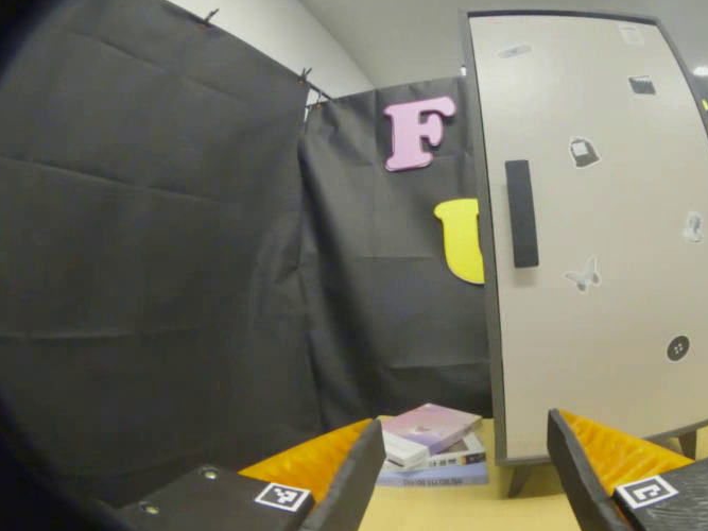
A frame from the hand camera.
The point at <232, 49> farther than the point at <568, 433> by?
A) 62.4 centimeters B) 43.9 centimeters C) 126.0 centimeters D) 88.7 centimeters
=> D
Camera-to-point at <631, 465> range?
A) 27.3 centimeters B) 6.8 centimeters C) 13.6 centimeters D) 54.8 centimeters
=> B
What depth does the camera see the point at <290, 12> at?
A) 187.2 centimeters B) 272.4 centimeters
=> A
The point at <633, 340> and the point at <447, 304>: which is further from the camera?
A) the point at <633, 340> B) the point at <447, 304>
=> B
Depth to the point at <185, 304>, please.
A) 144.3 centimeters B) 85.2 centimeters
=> B
